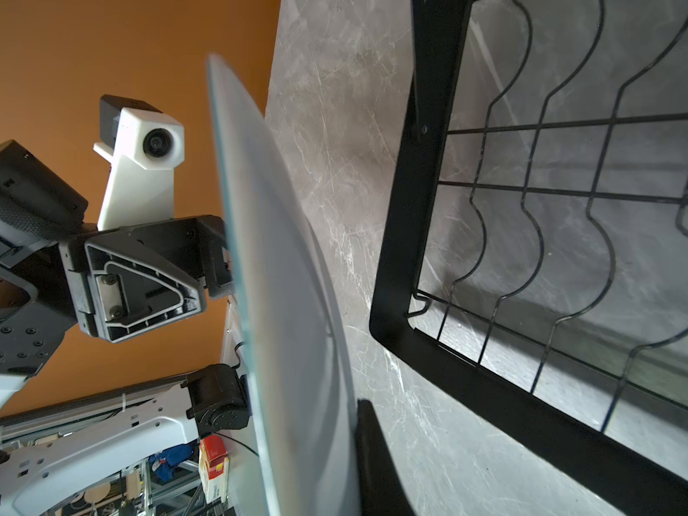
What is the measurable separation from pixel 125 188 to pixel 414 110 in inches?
8.07

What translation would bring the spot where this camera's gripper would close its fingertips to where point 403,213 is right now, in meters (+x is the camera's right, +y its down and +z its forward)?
(0.047, -0.080, 0.129)

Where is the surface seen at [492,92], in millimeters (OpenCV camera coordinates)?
(116, -122, 224)

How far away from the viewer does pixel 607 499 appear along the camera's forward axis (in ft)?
0.42

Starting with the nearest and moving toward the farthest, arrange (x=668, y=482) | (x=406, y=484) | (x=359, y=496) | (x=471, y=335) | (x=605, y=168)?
(x=359, y=496) < (x=668, y=482) < (x=605, y=168) < (x=471, y=335) < (x=406, y=484)

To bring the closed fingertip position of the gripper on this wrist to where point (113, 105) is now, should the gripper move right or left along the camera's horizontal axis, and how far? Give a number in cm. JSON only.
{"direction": "left", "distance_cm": 14.3}

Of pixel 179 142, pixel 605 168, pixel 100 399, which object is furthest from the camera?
pixel 100 399

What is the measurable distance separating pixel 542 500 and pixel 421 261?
180 mm

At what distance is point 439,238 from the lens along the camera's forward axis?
0.877 feet

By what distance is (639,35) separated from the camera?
0.528ft

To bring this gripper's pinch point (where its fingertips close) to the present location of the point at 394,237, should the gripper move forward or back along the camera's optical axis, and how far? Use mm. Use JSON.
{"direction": "forward", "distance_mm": 130}

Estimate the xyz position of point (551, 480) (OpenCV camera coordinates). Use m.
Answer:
(0.144, 0.144, 0.207)

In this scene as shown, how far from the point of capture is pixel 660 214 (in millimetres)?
158

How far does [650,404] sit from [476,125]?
7.94 inches

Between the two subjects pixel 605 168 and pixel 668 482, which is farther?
pixel 605 168

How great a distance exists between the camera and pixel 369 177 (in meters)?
0.34

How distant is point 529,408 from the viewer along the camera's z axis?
18.0cm

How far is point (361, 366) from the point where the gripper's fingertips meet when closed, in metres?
0.28

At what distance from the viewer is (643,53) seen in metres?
0.16

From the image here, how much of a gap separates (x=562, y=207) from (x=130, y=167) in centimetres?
28.8

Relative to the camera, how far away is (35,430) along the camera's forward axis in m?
0.59

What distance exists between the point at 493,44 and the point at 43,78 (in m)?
0.60

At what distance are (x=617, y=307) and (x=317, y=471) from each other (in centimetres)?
20.5

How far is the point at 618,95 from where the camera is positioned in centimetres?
16.6

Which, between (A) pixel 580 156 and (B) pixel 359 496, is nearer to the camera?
(B) pixel 359 496

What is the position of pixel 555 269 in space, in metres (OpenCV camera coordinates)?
(0.143, 0.007, 0.197)

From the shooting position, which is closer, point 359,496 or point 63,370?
point 359,496
